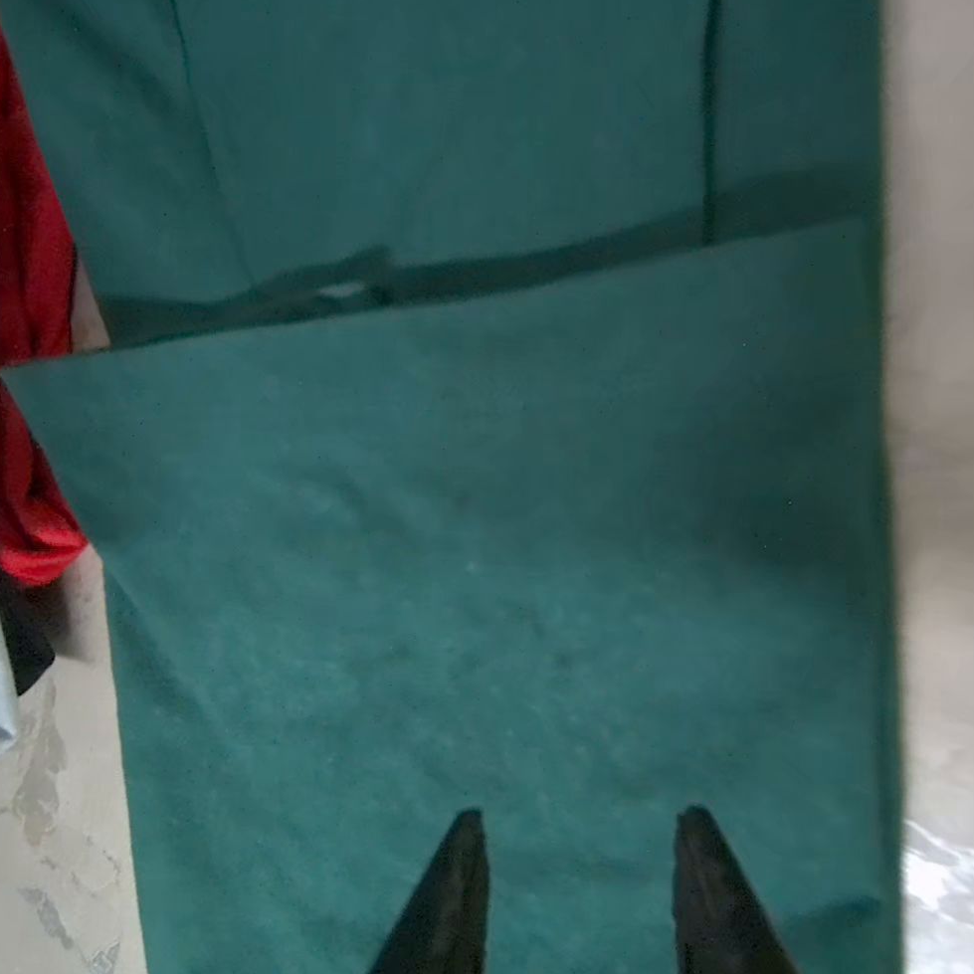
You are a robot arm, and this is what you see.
Prompt: Side offset from my fingertips to the cloth near (x=17, y=251)?
A. left by 19.7 cm
B. right by 19.7 cm
Response: A

Prompt: how far forward must the claw go to be level with the cloth near (x=17, y=251)
A. 18.7 cm
B. 9.3 cm
C. 4.7 cm
D. 37.5 cm
Response: A

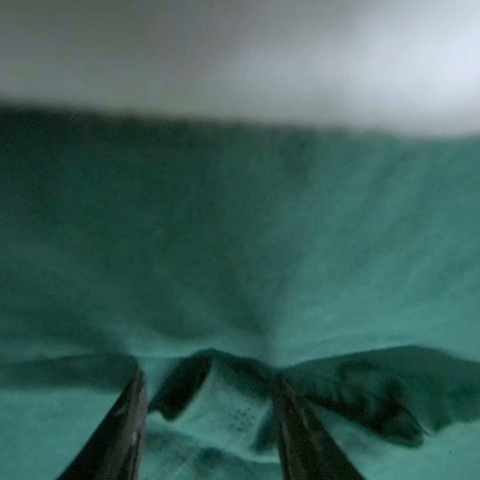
Prompt: Side offset from my fingertips to the green cloth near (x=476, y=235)?
A. right by 9.1 cm
B. left by 9.1 cm
Response: A

Prompt: how far forward must the claw go to be level with the green cloth
Response: 1.7 cm

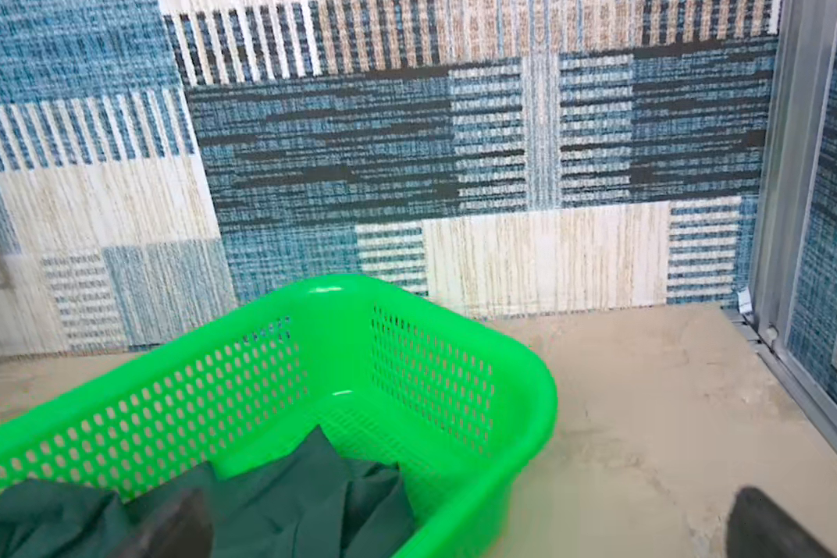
Prompt: Side offset from my fingertips to the bright green basket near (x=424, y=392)?
A. right by 3.2 cm
B. left by 3.2 cm
Response: B

Prompt: how far forward must the claw go to be level with the bright green basket
A. 25.2 cm
B. 16.3 cm
Response: A

